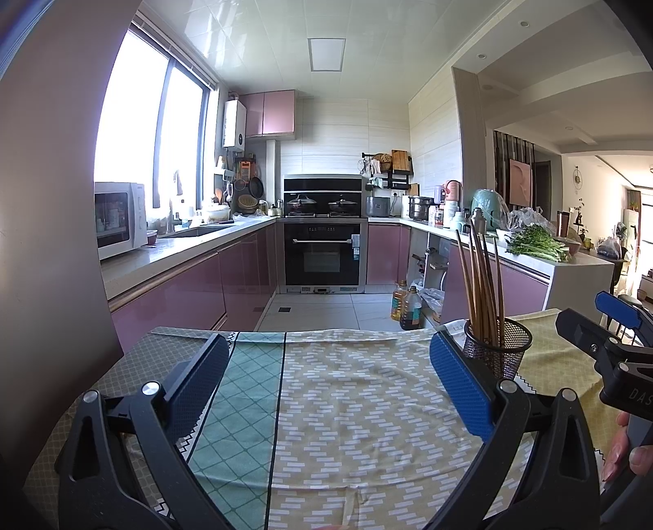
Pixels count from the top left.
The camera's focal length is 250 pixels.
For point column 343, row 105 and point column 447, row 292, whose distance to the camera is larger?
[a] point column 343, row 105 [b] point column 447, row 292
Answer: [a]
Depth of point column 327, row 348 from the viewer? Round it.
Answer: 0.4 m.
Going by depth from the camera, is point column 261, row 107 the nearer one relative to point column 274, row 325?
[a] Yes [b] No
Answer: [b]
Which is farther away in this picture, point column 307, row 198 or point column 277, row 337?
[a] point column 277, row 337 [b] point column 307, row 198
Answer: [b]
